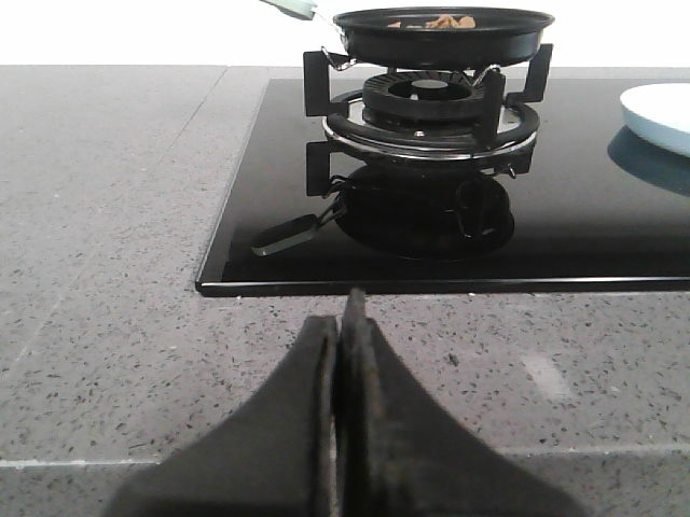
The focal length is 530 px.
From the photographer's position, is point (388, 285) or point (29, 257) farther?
point (29, 257)

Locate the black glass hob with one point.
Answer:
[604, 226]

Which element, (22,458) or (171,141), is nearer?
(22,458)

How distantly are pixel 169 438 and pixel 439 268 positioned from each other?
0.142 metres

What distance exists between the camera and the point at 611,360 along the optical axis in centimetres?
20.6

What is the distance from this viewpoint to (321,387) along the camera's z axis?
0.092 m

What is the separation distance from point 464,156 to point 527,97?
141 mm

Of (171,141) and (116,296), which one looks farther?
(171,141)

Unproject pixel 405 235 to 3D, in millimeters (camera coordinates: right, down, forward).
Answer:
(32, 0, 286)

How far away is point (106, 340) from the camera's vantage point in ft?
0.699

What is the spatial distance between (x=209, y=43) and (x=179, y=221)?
0.448 m

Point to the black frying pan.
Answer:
(442, 32)

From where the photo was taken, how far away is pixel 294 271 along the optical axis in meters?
0.253

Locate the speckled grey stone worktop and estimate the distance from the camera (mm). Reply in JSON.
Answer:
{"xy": [109, 215], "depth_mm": 312}

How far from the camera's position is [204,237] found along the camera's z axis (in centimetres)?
28.9

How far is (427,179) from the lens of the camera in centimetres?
35.3

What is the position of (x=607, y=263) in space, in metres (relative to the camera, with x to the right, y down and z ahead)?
(0.129, 0.014, 0.262)

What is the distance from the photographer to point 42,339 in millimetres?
214

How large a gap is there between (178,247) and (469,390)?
6.57 inches

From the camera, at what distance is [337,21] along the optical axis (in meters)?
0.394
